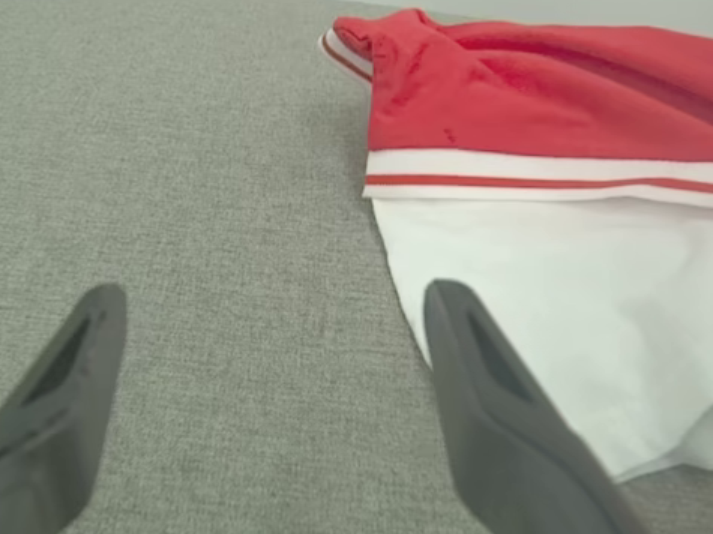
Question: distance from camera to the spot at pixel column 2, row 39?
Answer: 33.6 centimetres

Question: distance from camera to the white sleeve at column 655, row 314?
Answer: 21.1 centimetres

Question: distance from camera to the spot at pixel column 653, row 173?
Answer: 24.1 centimetres

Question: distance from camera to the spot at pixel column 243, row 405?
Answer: 19.7 centimetres

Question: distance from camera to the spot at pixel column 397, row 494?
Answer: 18.8 centimetres

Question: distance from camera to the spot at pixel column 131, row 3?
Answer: 40.0 centimetres

